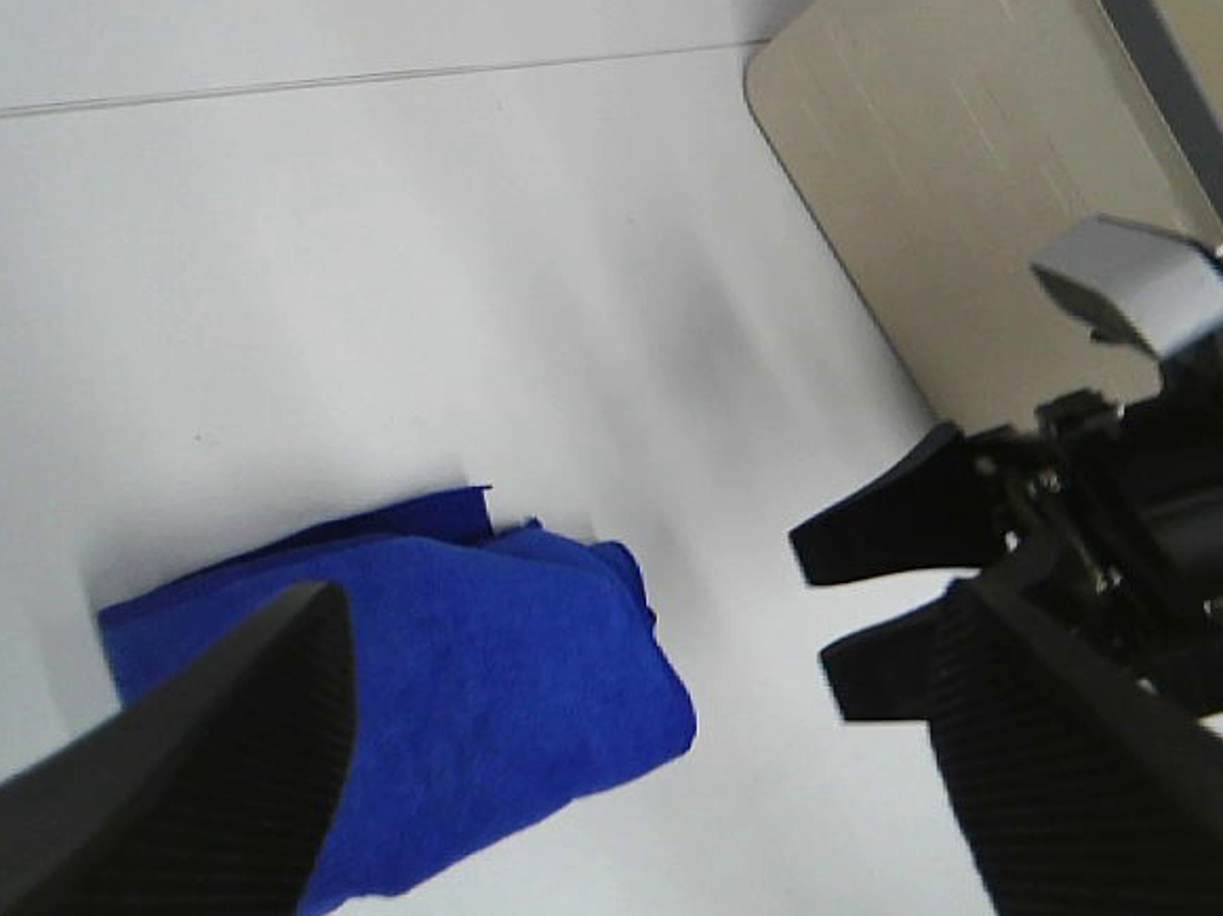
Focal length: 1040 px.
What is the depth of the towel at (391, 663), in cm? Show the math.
Real size ≈ 12.2 cm
Endpoints: (336, 522), (467, 853)
Size in pixels = sqrt((467 - 336)^2 + (853 - 522)^2) = 356 px
Distance from the camera = focal length * real size / size in pixels = 1040 * 12.2 / 356 = 35.6 cm
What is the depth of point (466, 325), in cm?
43.6
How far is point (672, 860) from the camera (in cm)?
42.7
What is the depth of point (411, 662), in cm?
33.1
